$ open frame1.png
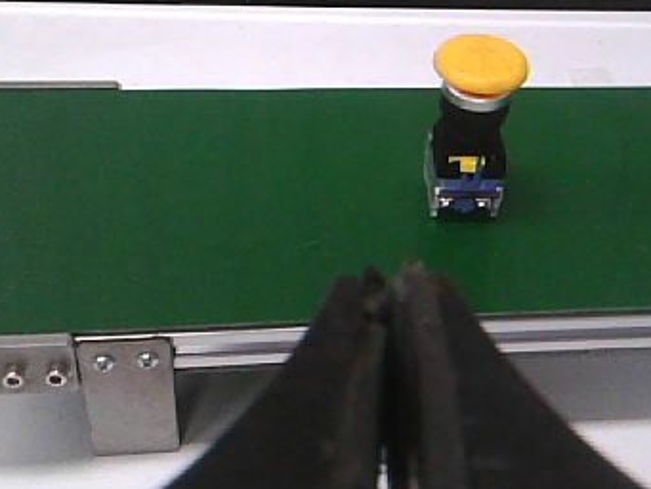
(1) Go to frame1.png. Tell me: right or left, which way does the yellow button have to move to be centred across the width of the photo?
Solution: left
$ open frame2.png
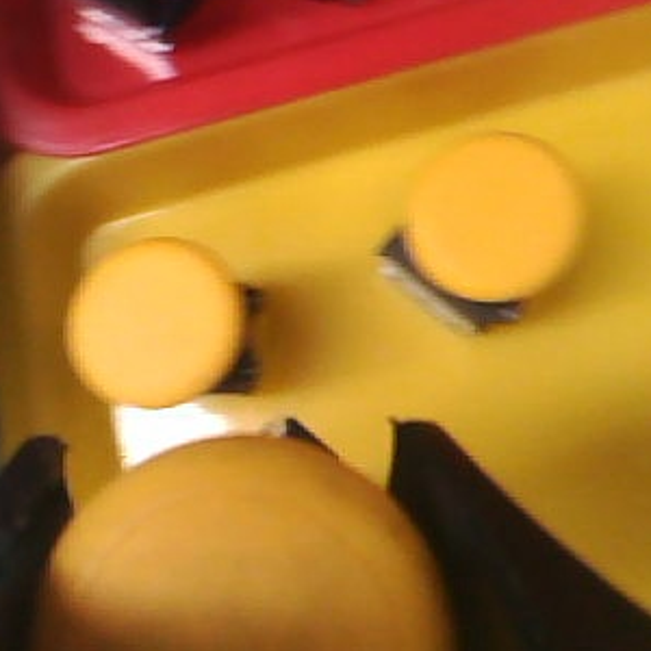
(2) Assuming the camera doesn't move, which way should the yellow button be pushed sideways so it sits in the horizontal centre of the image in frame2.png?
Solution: right
